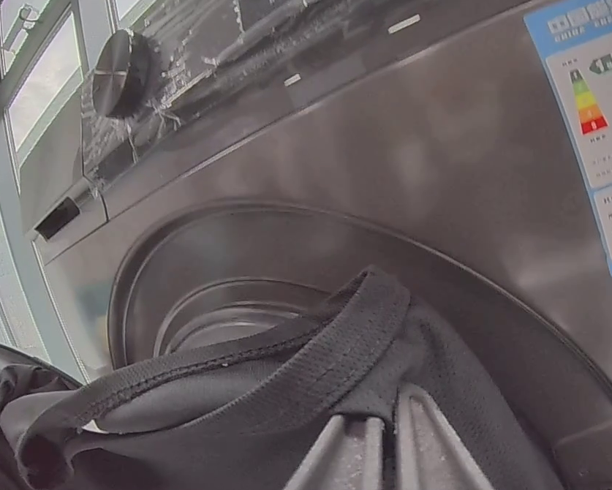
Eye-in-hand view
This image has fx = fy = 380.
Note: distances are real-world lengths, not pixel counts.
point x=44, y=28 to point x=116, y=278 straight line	207 cm.
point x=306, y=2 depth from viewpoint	15 cm.
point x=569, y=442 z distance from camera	16 cm.
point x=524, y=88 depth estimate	12 cm.
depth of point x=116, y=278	32 cm.
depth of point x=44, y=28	159 cm.
